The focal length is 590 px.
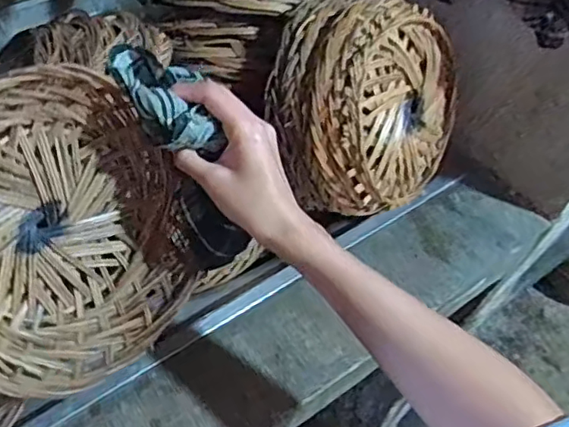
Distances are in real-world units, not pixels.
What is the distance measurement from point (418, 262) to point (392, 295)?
241 mm

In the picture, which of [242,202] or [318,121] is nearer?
[242,202]

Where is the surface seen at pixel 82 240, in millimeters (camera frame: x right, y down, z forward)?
(-158, 21, 441)

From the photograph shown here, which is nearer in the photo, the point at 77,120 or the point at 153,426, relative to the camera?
the point at 77,120

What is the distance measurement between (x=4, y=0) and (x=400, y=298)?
618 millimetres

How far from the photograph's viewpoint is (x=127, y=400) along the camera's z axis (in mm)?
492

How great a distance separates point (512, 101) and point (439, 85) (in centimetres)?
7.9

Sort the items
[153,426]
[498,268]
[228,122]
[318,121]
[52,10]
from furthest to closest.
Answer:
[52,10]
[498,268]
[318,121]
[153,426]
[228,122]

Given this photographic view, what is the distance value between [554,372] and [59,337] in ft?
4.85

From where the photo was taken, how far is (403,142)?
0.61 meters

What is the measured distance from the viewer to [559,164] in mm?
669

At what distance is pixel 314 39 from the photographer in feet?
1.85

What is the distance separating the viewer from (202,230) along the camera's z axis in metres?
0.44

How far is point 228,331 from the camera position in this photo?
553 mm

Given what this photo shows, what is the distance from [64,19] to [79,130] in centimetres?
21.8

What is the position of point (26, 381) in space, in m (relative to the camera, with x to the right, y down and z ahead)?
(-0.182, 0.119, 0.391)

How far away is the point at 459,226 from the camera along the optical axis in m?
0.68

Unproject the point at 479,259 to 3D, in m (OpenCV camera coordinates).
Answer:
(0.189, 0.047, 0.656)

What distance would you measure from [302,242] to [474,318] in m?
0.52

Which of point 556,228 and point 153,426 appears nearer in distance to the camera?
point 153,426

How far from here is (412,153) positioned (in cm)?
63.2

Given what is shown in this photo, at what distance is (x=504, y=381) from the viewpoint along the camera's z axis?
391 millimetres

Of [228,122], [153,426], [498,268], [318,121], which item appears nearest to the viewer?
[228,122]
